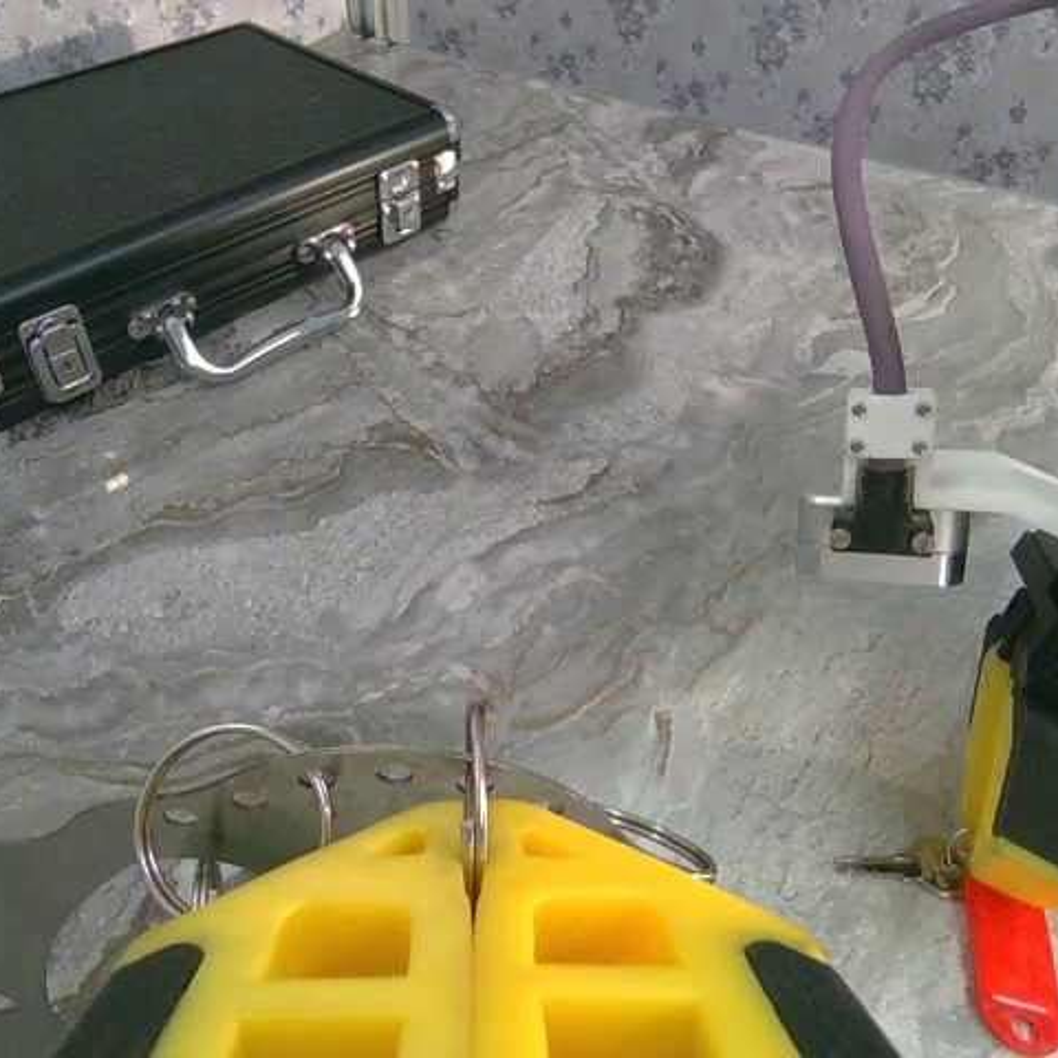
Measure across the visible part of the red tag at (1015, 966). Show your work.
Physical size ≈ 2.3 cm
Edge pixels: (972, 973), (1055, 960)
Size in the image = sqrt((1055 - 972)^2 + (973 - 960)^2) = 84 px
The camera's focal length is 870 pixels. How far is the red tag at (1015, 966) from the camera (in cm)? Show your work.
Depth = focal length * physical size / size in the image = 870 * 2.3 / 84 = 23.8 cm
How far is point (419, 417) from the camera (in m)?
0.39
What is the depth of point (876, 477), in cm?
21.2
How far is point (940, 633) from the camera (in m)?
0.31
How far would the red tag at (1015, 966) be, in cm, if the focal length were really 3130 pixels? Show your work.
Depth = focal length * physical size / size in the image = 3130 * 2.3 / 84 = 85.7 cm
